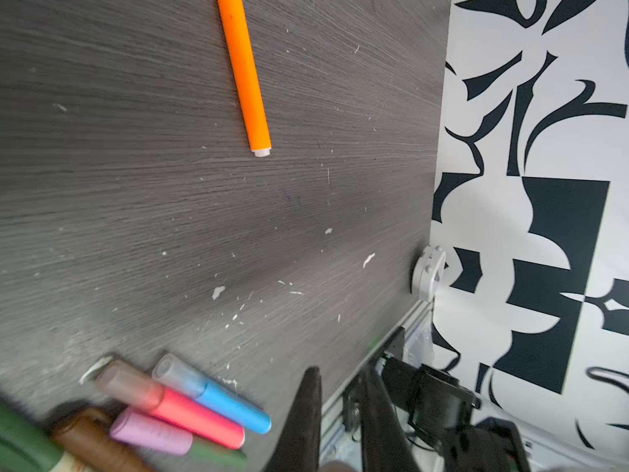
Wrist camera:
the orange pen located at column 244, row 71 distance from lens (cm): 19.1
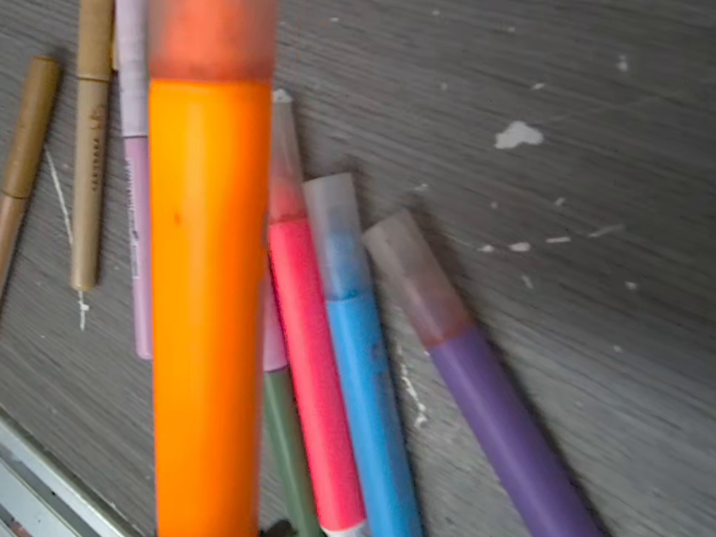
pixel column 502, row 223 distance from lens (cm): 17.6
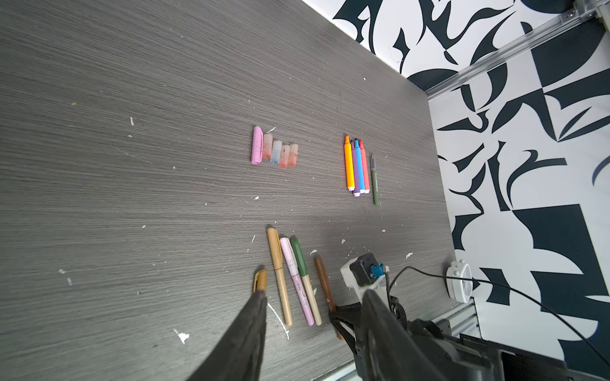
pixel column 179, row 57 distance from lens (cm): 30.8
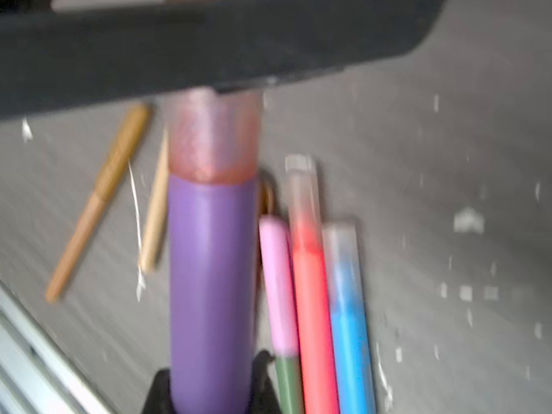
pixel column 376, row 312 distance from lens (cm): 21.0
